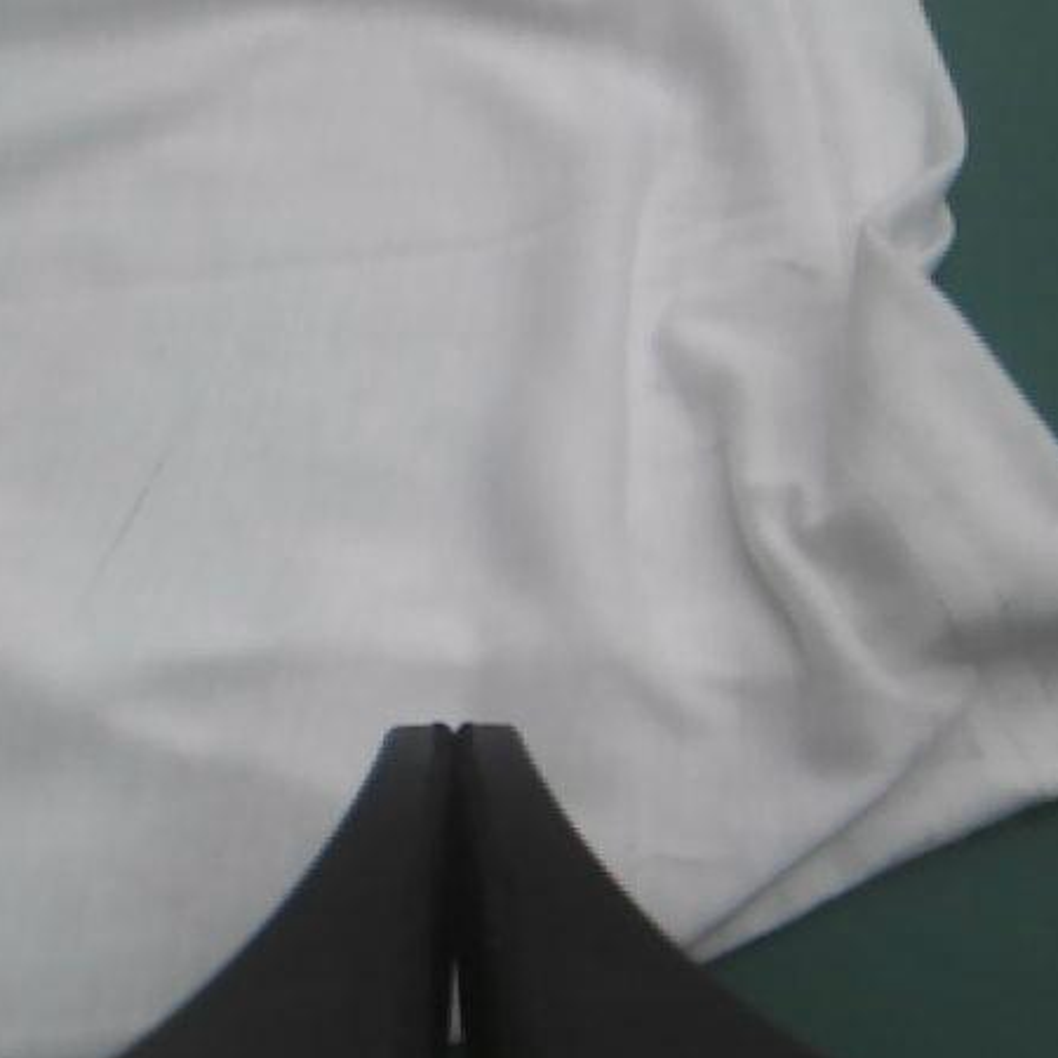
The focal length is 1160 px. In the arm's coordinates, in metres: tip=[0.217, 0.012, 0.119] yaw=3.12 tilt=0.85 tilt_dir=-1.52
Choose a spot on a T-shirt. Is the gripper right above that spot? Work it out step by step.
T-shirt: pixel (208, 391)
Going straight down, the gripper lands at: (464, 876)
Error right in the image ≈ -0.042 m
Error up in the image ≈ 0.076 m
Image right, in the arm's axes = (cos(yaw), sin(yaw)) = (cos(3.12), sin(3.12)) = (-1.000, 0.022)
Image up, in the arm's axes = (-sin(yaw), cos(yaw)) = (-0.022, -1.000)
Move = error right × image right + error up × image up = -0.042 × (-1.000, 0.022) + 0.076 × (-0.022, -1.000) = (0.040, -0.077) m
Target = tip + move = (0.217, 0.012) + (0.040, -0.077) = (0.257, -0.065) m
Length of the move = √(0.040² + (-0.077)²) = 0.087 m
Lined up (within 0.02 m)? 0.087 ≥ 0.02, so no
